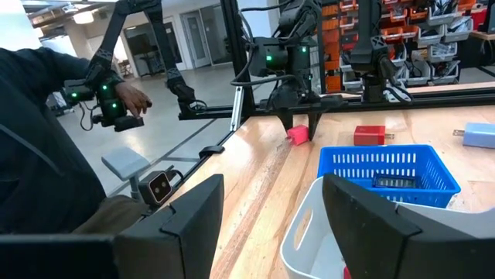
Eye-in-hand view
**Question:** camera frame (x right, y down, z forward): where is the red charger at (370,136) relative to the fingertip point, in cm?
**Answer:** (22.0, -2.8, 36.3)

